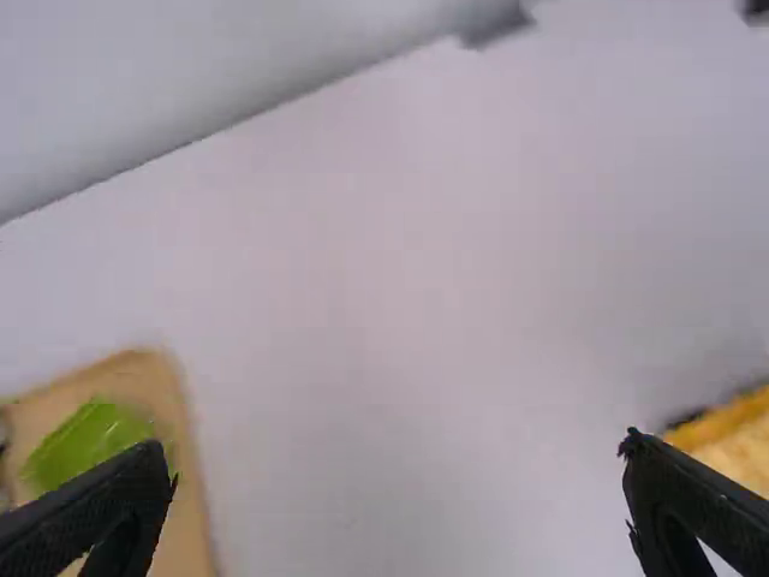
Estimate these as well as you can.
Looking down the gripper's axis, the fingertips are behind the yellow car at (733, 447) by 116 mm.
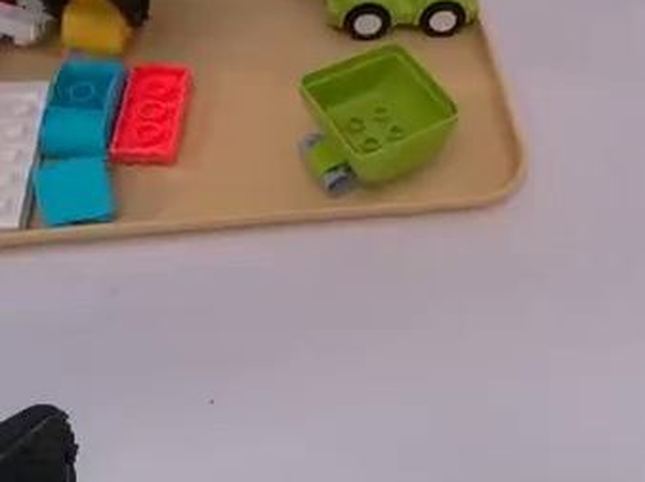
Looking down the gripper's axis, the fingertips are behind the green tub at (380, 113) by 312 mm.
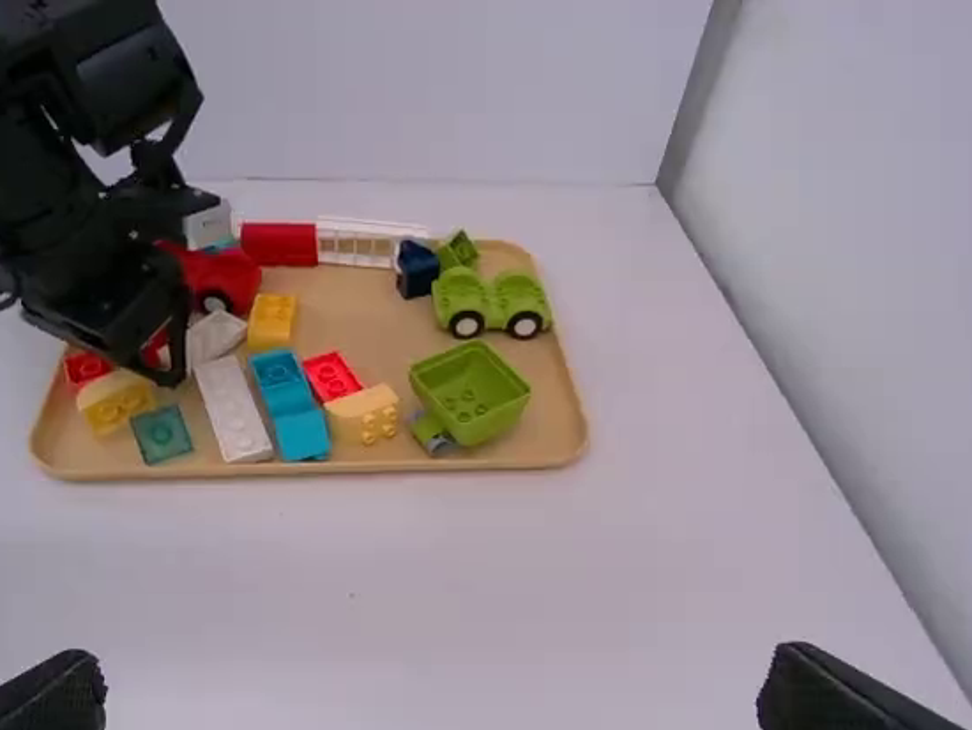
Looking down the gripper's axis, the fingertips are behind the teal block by 345 mm.
